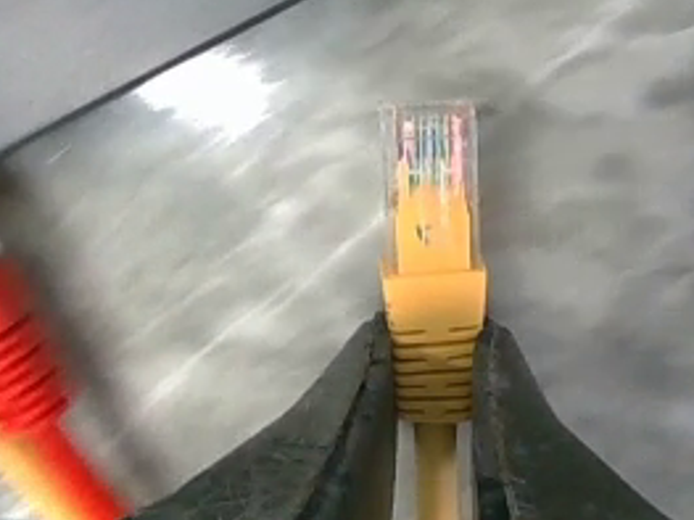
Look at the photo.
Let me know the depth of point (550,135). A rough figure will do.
It's roughly 14 cm from the lens.
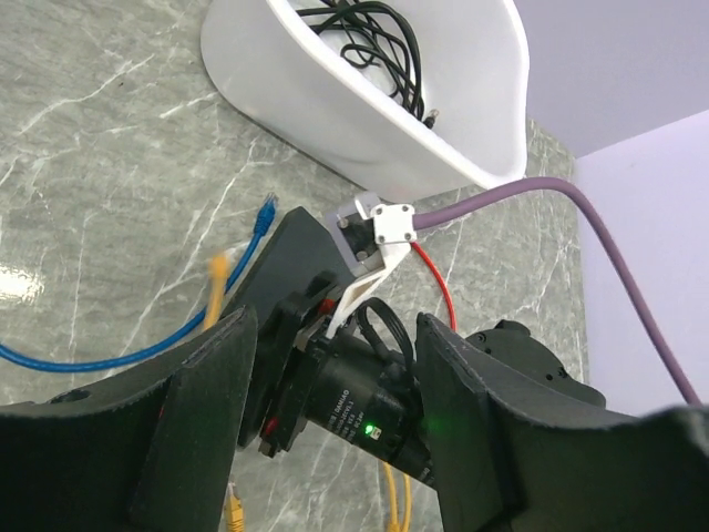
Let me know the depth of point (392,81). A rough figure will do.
It's roughly 56 cm from the lens.
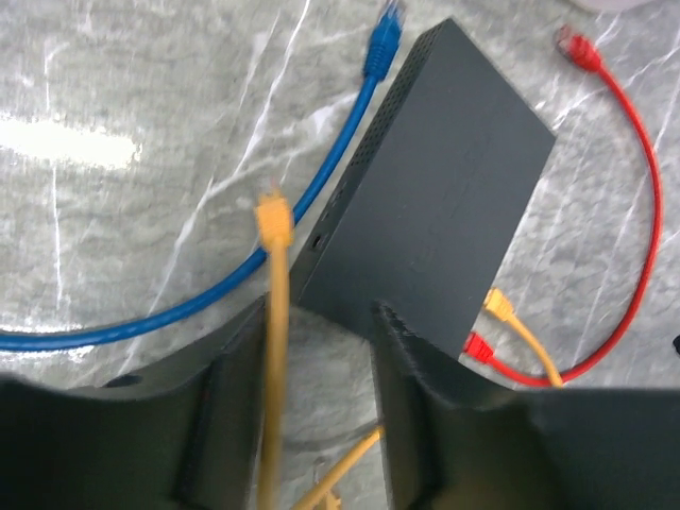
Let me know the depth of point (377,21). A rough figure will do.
It's roughly 21 cm from the lens.
